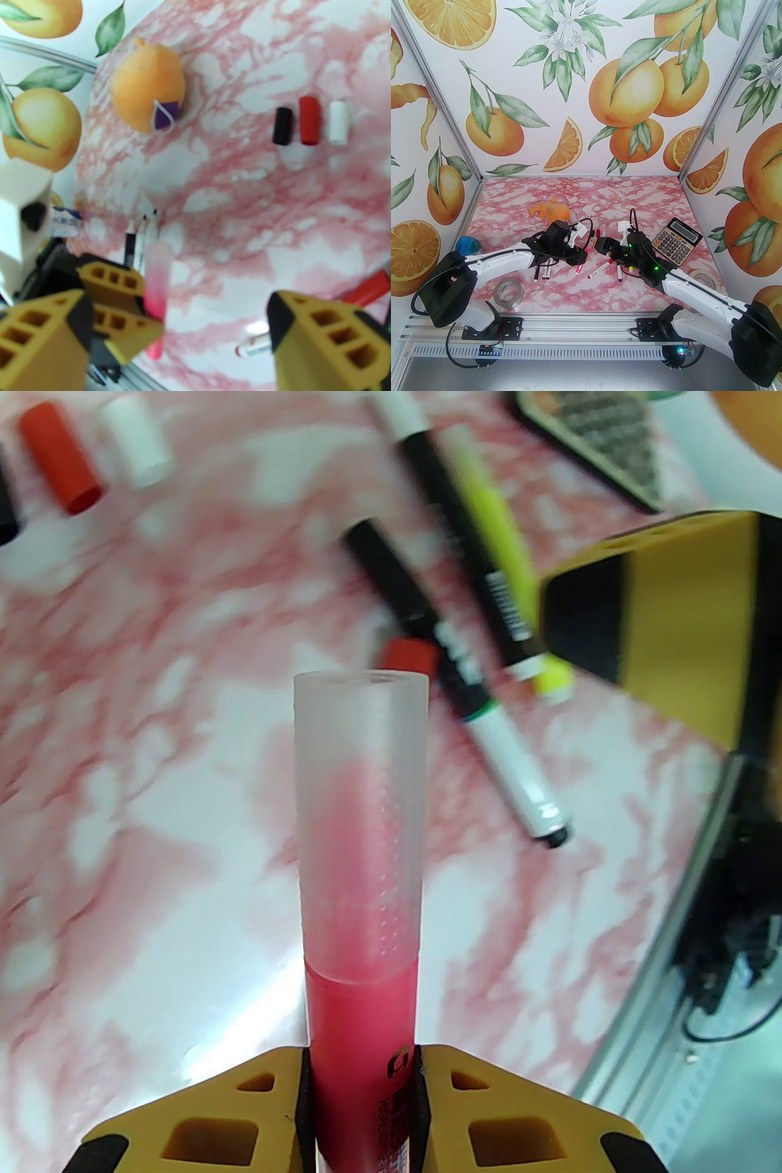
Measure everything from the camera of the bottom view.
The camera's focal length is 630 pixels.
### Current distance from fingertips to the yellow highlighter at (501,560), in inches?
The yellow highlighter at (501,560) sits 8.5in from the gripper's fingertips.

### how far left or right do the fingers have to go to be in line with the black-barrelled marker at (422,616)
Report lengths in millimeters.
The horizontal offset in the image from the tool tip to the black-barrelled marker at (422,616) is 34mm right.

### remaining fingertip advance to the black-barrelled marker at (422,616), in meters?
The black-barrelled marker at (422,616) lies ahead of the gripper tips, along the gripper axis, by 0.151m.

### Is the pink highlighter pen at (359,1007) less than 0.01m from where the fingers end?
nope

